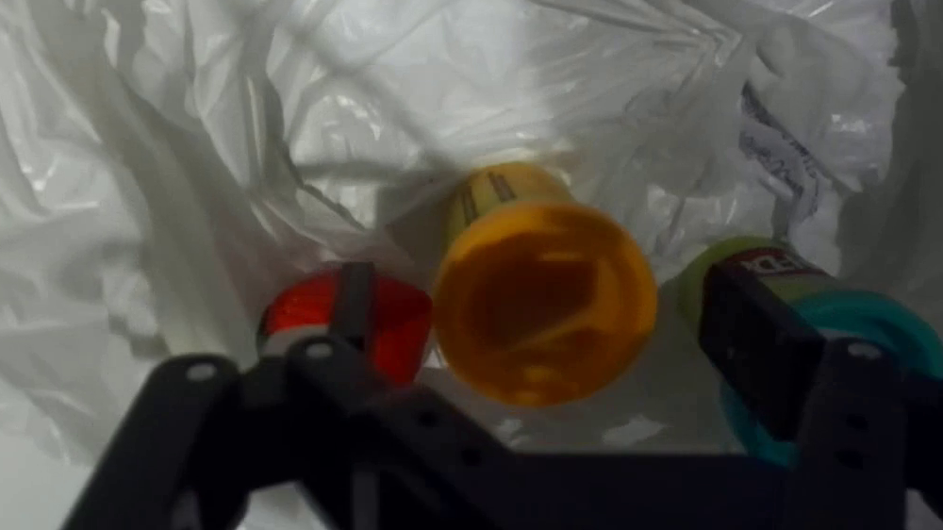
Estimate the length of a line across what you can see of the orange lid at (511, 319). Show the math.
Physical span ≈ 5.0 cm
Edge pixels: (464, 381), (595, 209)
Span in pixels = sqrt((595 - 464)^2 + (381 - 209)^2) = 216 px
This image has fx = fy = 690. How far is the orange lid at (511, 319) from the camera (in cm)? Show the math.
Depth = focal length * physical span / span in pixels = 690 * 5.0 / 216 = 16.0 cm
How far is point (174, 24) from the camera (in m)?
0.169
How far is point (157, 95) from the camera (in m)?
0.166
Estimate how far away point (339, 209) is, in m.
0.201
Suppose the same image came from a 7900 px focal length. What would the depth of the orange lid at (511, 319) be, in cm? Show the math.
Depth = focal length * physical span / span in pixels = 7900 * 5.0 / 216 = 182.9 cm
